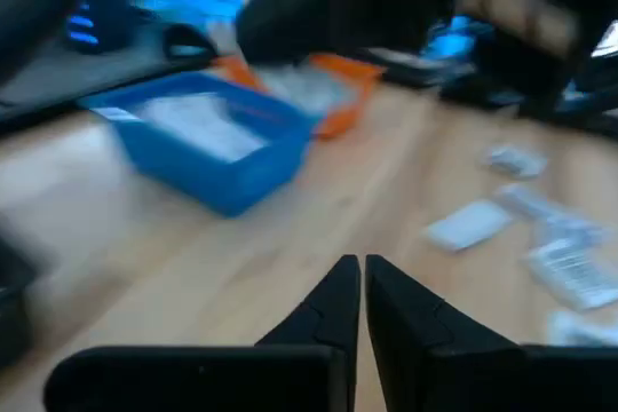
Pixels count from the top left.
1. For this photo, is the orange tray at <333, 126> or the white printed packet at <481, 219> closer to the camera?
The white printed packet is the nearer one.
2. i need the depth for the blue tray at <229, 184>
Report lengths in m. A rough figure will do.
Close to 0.26 meters.
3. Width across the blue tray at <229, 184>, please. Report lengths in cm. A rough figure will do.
Approximately 17 centimeters.
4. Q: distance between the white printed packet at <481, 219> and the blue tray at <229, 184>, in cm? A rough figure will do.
~21 centimeters
